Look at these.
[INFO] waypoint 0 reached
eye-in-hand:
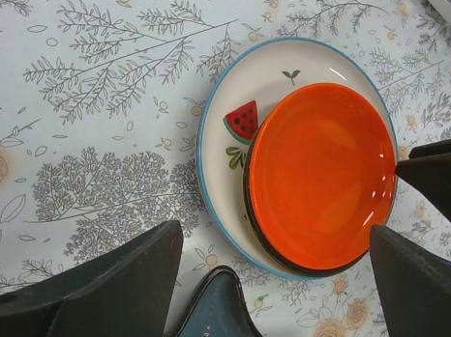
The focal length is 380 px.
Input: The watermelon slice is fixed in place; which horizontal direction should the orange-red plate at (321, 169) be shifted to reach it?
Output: Left.
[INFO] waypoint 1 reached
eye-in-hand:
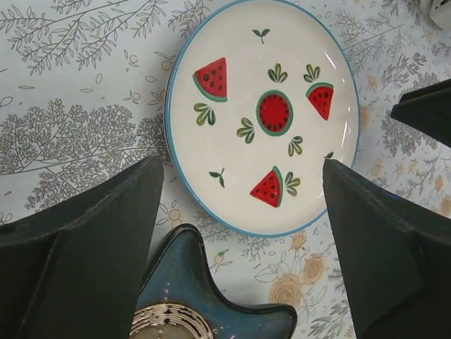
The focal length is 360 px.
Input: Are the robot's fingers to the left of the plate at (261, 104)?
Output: Yes.
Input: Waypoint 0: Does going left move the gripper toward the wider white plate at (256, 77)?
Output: Yes.
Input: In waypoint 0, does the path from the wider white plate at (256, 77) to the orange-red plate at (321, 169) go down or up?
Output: Down.
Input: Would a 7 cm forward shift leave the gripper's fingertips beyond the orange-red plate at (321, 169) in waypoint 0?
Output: No.
